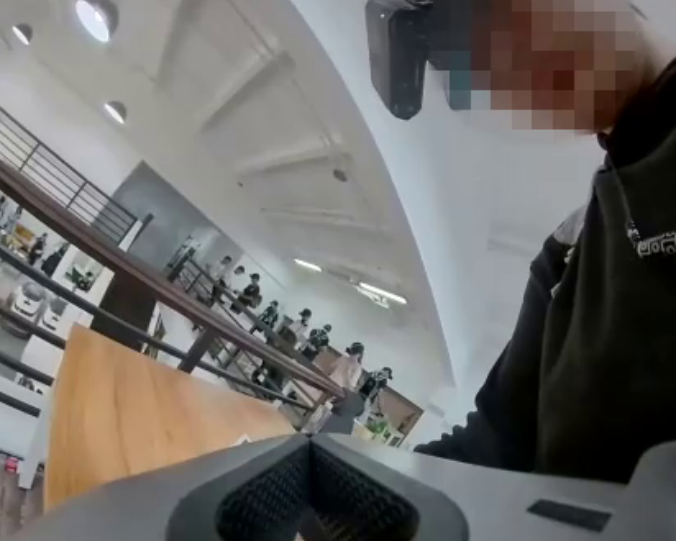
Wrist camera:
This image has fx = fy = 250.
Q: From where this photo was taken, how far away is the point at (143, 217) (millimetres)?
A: About 3465 millimetres.
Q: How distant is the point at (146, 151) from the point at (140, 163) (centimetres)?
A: About 21.3 centimetres.
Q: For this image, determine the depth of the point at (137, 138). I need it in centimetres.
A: About 295.3 centimetres.
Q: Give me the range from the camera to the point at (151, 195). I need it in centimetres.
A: About 345.9 centimetres.
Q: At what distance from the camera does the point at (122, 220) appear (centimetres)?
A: About 319.2 centimetres.
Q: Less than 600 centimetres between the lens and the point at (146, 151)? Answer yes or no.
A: Yes.
